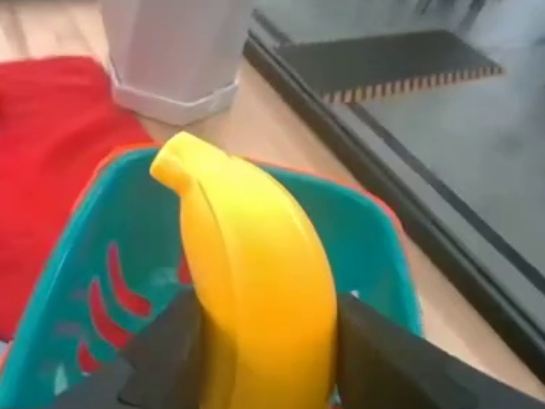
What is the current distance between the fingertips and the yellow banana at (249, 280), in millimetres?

20 millimetres.

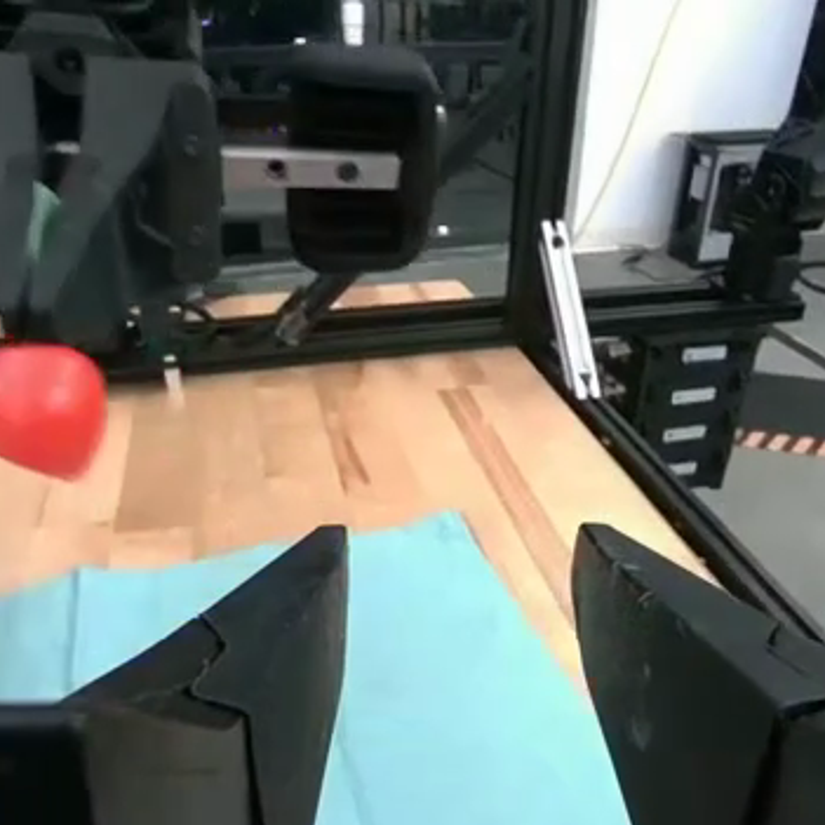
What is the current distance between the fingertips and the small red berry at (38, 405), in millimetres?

87 millimetres.

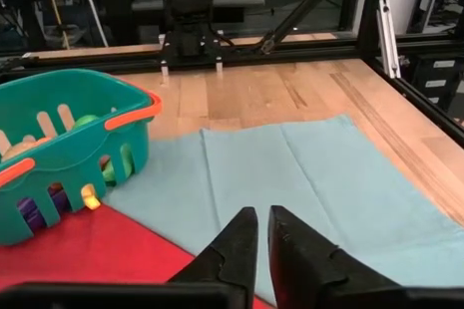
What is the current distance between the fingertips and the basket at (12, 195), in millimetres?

250 millimetres.

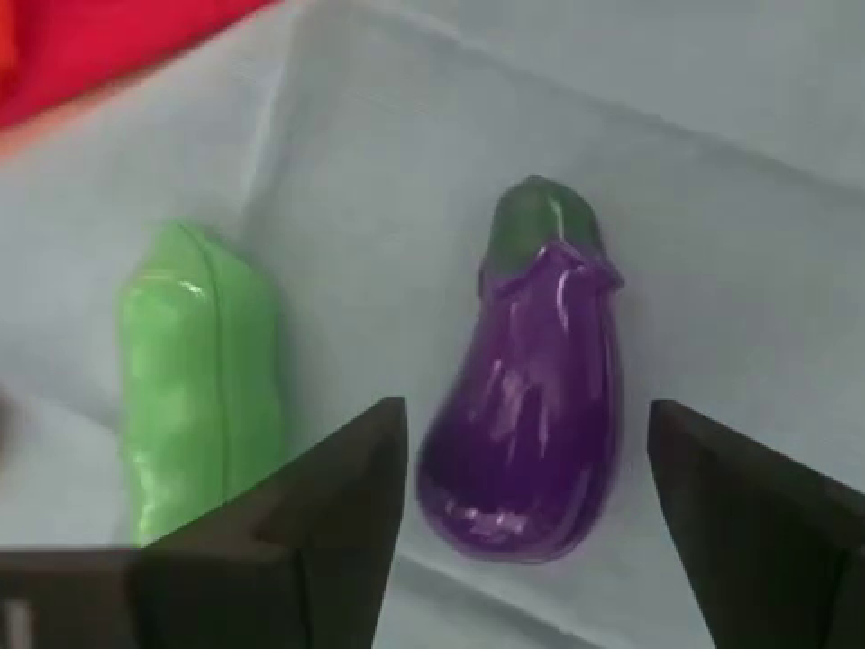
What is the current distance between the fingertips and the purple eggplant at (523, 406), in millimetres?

7 millimetres.

